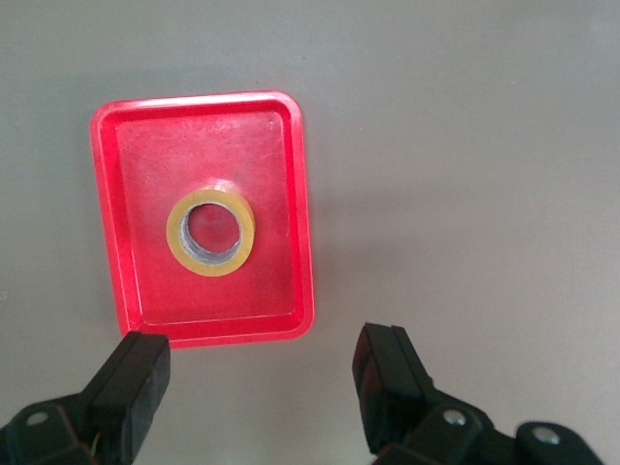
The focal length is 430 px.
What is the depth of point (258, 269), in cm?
59.8
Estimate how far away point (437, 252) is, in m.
0.60
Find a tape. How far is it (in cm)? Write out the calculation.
Pixel: (175, 231)
Endpoints: (210, 185), (210, 276)
Apparent size = 276 - 185 = 91 px
Real size: about 11.7 cm
Depth = focal length * real size / apparent size = 430 * 11.7 / 91 = 55.3 cm
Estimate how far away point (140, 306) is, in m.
0.60
